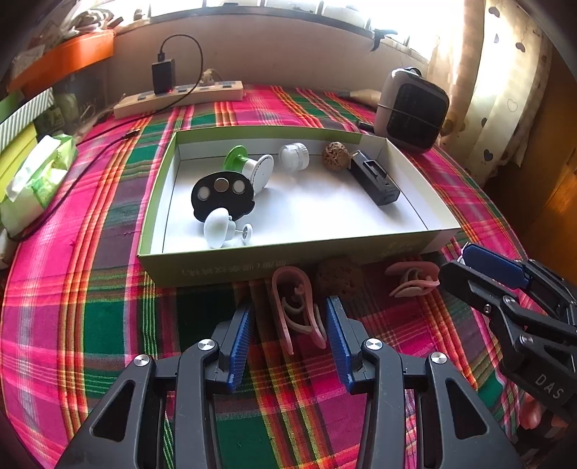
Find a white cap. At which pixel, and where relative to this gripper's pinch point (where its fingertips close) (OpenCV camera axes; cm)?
(293,157), offset (0.5, -11.4, 5.8)

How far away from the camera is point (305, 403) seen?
98 millimetres

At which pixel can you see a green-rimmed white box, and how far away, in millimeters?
(230, 269), 117 millimeters

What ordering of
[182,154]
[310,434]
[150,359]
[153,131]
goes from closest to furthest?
[150,359] < [310,434] < [182,154] < [153,131]

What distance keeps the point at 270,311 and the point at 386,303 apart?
80mm

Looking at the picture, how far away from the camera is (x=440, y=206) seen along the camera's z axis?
174 millimetres

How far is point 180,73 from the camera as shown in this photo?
1.193 feet

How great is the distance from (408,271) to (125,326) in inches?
7.68

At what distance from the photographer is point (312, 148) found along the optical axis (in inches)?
8.90

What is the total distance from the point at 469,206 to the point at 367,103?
0.346 m

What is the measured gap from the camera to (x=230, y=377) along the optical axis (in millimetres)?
67

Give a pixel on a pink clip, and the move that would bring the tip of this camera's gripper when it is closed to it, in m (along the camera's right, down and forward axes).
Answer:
[296,311], offset (0.005, 0.001, -0.012)

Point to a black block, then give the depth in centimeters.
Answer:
[375,178], 19.8 centimeters

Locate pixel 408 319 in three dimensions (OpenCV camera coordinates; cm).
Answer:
(8.6, 5.3, 13.6)

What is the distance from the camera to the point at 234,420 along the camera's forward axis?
8.7cm

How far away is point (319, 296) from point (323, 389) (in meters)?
0.055

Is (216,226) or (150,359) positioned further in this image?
(216,226)

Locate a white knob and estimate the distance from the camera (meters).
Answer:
[218,229], 0.128 meters

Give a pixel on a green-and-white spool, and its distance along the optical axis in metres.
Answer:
(249, 166), 0.165 metres

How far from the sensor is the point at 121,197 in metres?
0.161

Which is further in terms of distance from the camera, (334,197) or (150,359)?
(334,197)

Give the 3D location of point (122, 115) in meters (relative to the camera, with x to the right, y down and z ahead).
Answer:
(-0.307, -0.240, 0.272)

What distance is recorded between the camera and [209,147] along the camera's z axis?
196 millimetres
